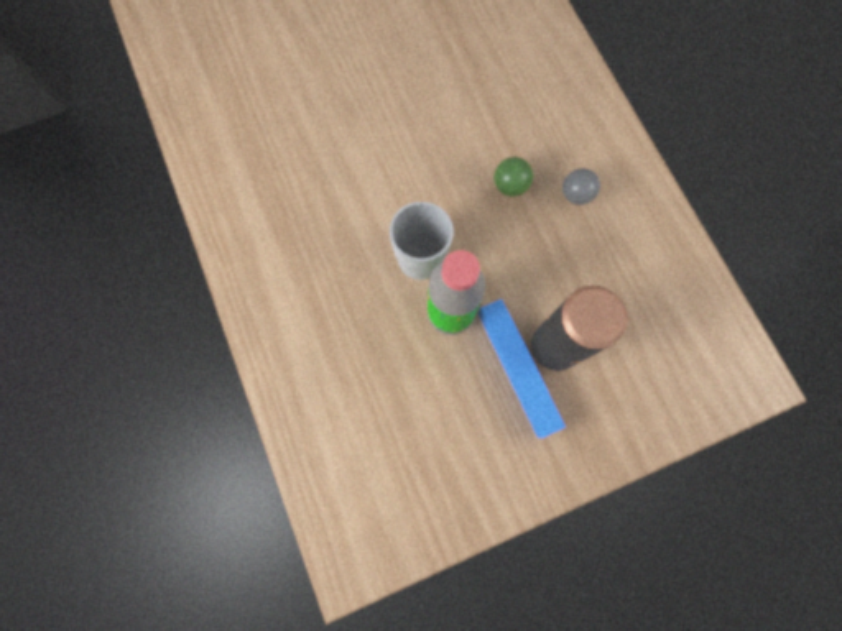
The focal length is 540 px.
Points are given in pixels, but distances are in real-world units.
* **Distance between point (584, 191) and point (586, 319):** 19.5 cm
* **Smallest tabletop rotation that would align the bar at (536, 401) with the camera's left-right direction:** 66 degrees
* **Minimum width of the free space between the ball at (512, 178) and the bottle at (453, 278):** 11.7 cm
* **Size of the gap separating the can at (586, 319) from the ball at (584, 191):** 13.0 cm
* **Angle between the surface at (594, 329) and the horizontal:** 0 degrees
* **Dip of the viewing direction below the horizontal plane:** 76 degrees
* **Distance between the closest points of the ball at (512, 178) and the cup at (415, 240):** 8.4 cm
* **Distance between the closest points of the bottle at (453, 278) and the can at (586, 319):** 6.3 cm
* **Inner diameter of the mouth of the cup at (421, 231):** 5.6 cm
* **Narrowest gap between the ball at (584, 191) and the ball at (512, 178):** 3.3 cm
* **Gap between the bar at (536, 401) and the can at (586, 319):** 0.8 cm
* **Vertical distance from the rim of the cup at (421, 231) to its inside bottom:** 7.2 cm
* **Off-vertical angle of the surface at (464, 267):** 90 degrees
